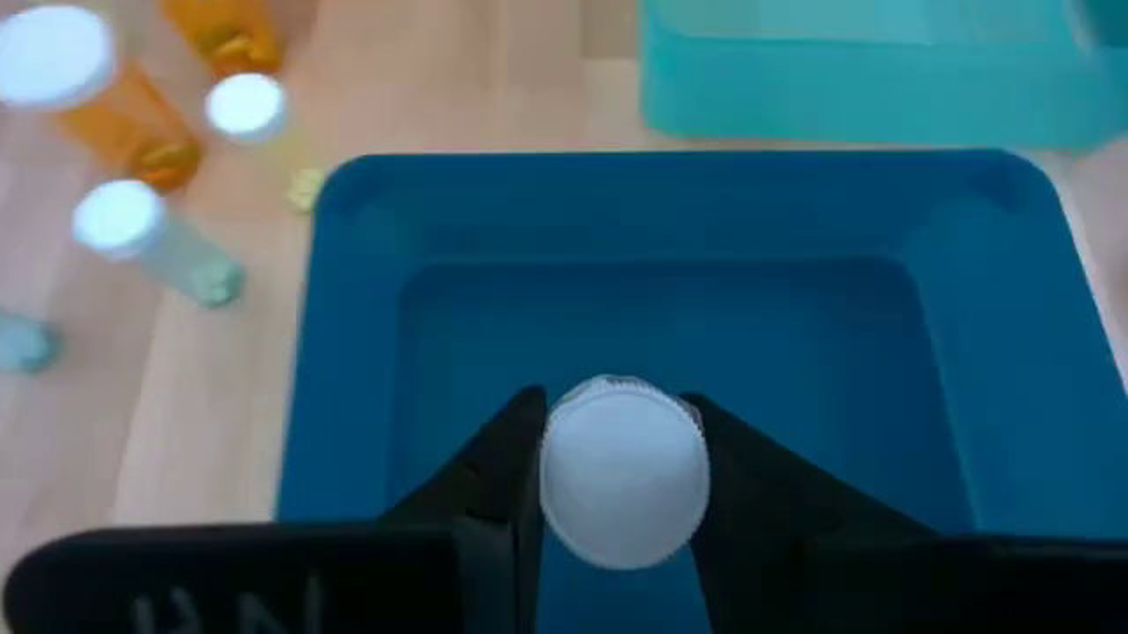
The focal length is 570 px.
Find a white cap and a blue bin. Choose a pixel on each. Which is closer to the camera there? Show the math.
White cap: at (624, 457), depth ≈ 8.3 cm
Blue bin: at (843, 289), depth ≈ 24.9 cm
Depths: 8.3 < 24.9
Answer: white cap
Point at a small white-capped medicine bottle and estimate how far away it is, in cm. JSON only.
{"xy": [249, 99], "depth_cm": 20.1}
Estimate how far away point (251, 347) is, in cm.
23.6
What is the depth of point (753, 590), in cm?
6.9
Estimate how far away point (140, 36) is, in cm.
29.1
